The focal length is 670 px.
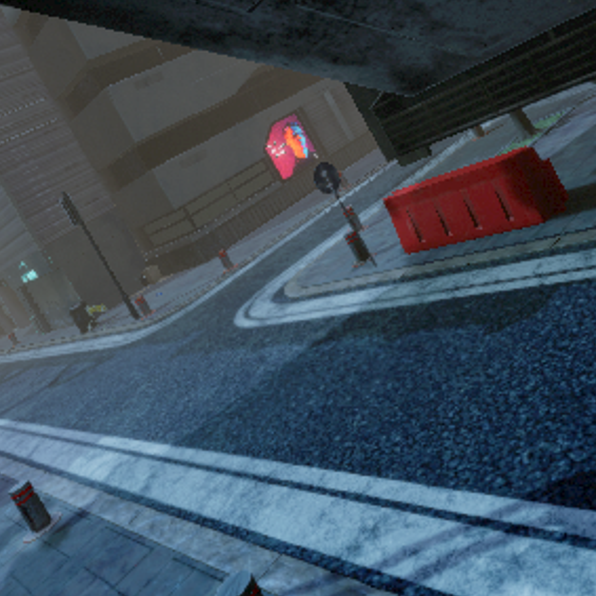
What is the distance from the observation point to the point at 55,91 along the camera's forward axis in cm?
2321

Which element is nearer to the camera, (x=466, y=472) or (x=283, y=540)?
(x=466, y=472)

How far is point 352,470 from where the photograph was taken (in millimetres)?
5842

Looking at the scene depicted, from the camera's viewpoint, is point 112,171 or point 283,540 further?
point 112,171

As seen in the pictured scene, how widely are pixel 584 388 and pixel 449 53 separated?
3.35 meters

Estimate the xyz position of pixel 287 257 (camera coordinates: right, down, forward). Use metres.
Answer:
(-0.24, -1.02, 15.70)

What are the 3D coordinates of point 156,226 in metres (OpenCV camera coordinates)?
(-5.09, -2.72, 24.39)

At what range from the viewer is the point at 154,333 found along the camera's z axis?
15913 millimetres

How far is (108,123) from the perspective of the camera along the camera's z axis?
71.3 feet

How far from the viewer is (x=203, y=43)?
584cm

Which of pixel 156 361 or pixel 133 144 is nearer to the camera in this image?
pixel 156 361

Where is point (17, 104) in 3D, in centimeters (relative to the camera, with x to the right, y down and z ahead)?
(-989, -688, 2298)

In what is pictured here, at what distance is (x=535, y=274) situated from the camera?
726 cm

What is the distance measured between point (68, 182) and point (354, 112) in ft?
37.2

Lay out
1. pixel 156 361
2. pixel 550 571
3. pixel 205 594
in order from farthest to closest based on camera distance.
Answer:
pixel 156 361, pixel 205 594, pixel 550 571

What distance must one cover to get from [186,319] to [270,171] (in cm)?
1019

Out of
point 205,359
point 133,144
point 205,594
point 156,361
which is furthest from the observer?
point 133,144

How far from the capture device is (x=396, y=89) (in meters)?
7.23

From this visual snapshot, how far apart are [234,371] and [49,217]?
15.9 m

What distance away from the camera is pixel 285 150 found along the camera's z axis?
24358mm

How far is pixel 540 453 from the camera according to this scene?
4.71 m

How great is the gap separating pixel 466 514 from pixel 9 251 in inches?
979

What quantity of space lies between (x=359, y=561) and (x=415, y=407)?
64.6 inches
